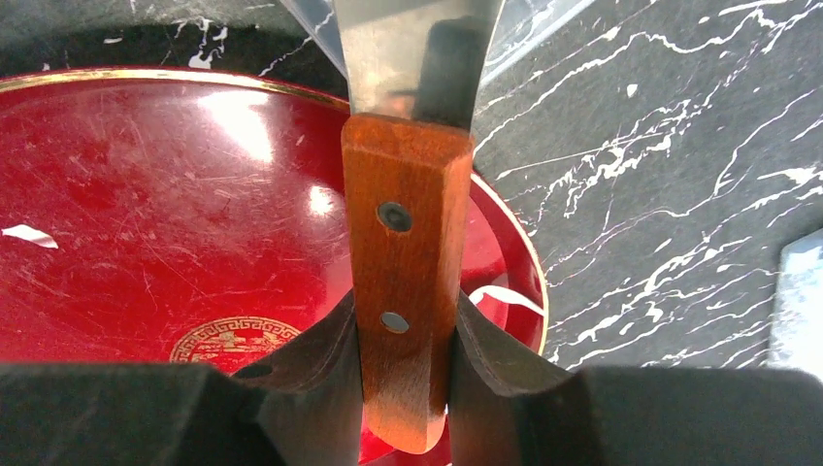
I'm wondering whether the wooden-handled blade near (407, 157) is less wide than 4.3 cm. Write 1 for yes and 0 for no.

1

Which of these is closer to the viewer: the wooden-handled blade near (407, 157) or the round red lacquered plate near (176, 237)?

the wooden-handled blade

